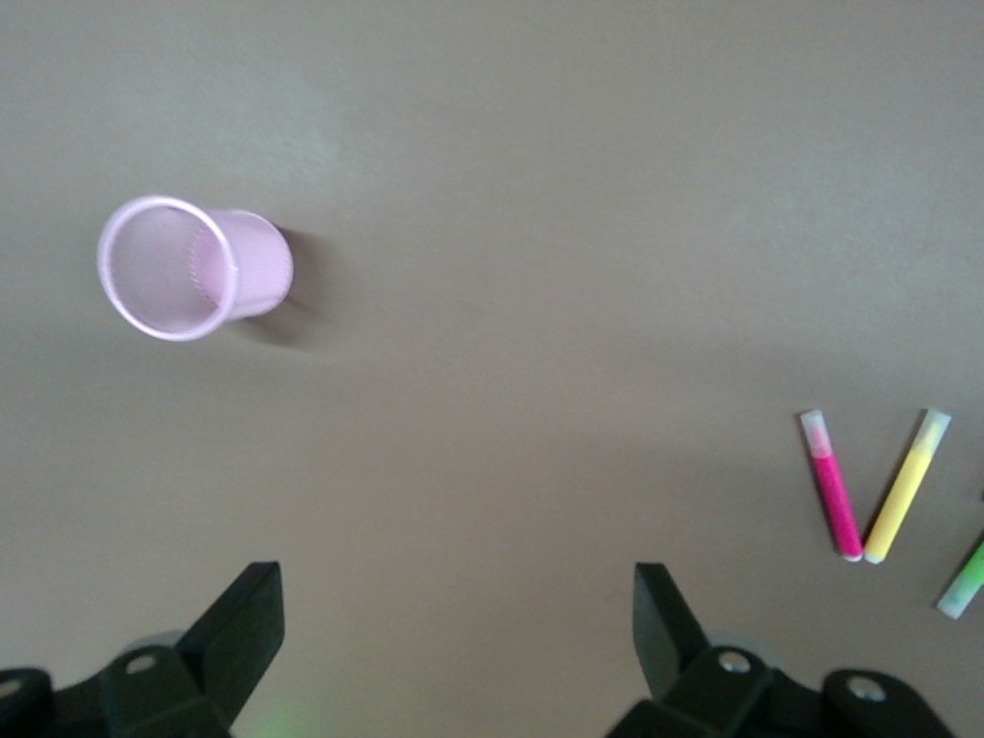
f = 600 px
[request] Along the gripper's pointing direction, how far is the fingertip plane from the pink marker at pixel <824, 462>?
A. 297 mm B. 136 mm
[reply] A
[request] In image space from the wrist cam, does the gripper go up or down toward the pink cup at pixel <186, 269>?
A. up B. down
[reply] A
[request] From this vantage point, how far off is the pink cup at pixel <186, 269>?
A. 460 mm B. 872 mm
[reply] A
